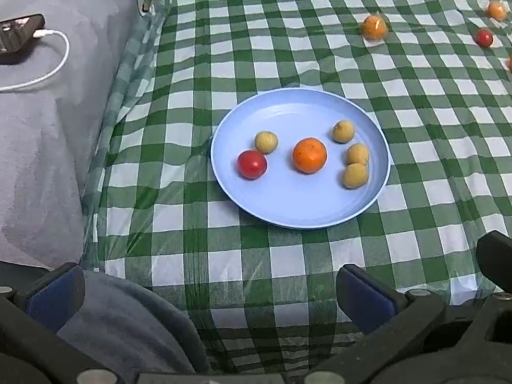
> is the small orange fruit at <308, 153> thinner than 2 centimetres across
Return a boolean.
False
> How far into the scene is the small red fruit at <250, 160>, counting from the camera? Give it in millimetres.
Roughly 401 millimetres.
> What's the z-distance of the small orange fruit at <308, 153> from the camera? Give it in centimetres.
About 39.4 centimetres from the camera.
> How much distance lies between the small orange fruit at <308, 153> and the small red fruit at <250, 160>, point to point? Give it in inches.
Best guess: 2.4 inches.
